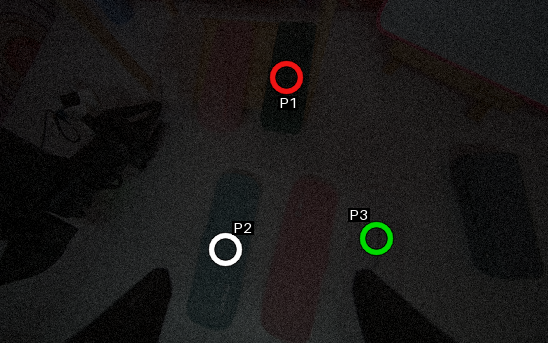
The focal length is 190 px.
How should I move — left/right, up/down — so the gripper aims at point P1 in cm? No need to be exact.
right 3 centimeters, up 8 centimeters
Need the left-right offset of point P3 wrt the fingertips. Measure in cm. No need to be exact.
right 17 centimeters
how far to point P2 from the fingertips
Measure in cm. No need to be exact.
about 22 centimeters
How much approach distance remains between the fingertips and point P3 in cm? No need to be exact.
about 16 centimeters
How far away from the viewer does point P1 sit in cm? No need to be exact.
about 33 centimeters
